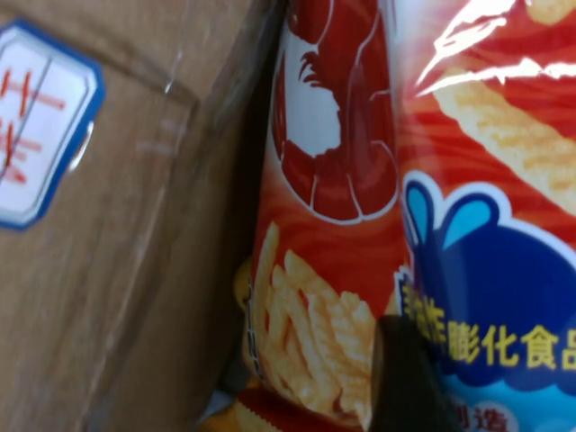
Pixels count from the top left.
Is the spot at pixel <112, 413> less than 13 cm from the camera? no
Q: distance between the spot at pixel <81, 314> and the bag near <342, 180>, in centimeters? 8.0
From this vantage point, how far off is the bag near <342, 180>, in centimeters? 14.3
